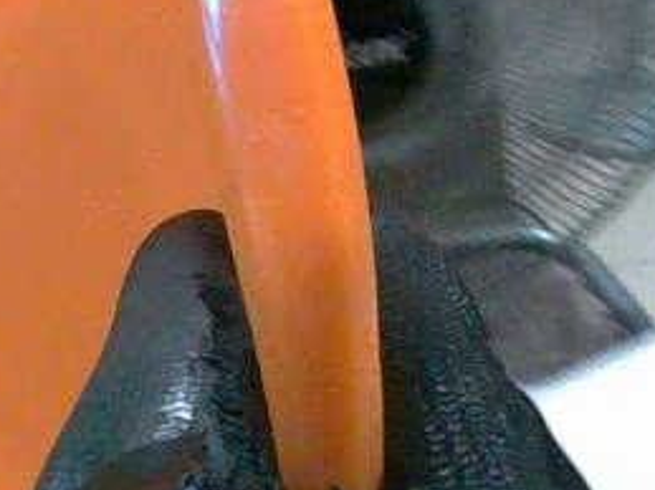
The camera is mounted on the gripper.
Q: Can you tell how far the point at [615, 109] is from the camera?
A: Close to 67.6 cm.
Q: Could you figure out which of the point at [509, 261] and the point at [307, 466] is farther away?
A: That's the point at [509, 261].
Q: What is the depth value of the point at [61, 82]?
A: 14.7 cm.
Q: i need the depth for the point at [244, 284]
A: I'd say 6.2 cm.
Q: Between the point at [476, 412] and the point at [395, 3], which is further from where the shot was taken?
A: The point at [395, 3] is further away.
